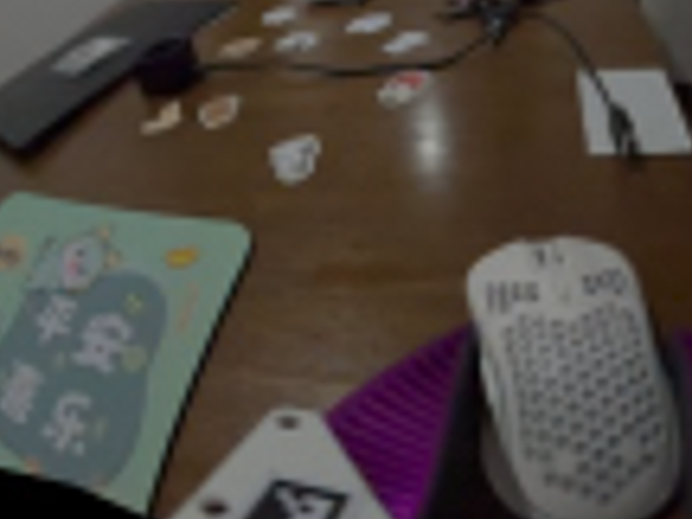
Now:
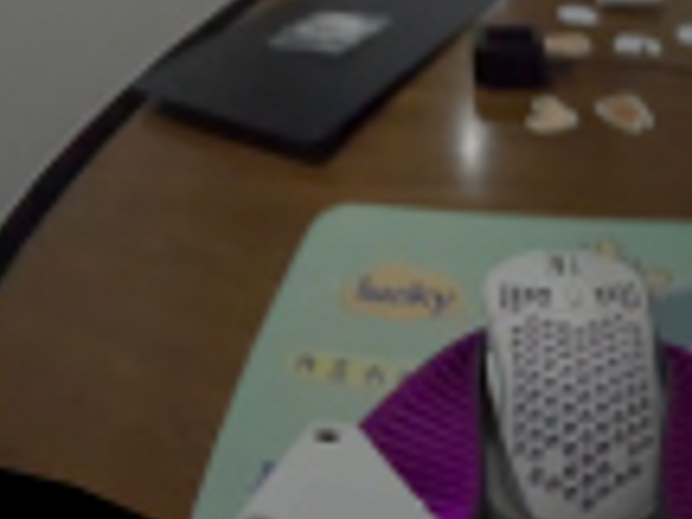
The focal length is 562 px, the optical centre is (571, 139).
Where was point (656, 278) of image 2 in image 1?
[112, 259]
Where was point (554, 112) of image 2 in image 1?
[169, 114]
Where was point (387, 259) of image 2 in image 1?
[12, 231]
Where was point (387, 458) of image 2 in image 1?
on the gripper
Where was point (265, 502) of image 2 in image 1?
on the gripper
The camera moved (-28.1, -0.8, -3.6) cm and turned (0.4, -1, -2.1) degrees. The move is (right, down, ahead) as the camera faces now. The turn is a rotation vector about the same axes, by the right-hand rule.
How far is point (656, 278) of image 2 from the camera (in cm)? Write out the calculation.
In image 1: (112, 259)
Lens distortion: too large to triangulate
Estimated depth: about 25.4 cm
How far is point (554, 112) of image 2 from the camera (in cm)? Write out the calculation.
In image 1: (169, 114)
Lens distortion: too large to triangulate
Estimated depth: about 38.0 cm
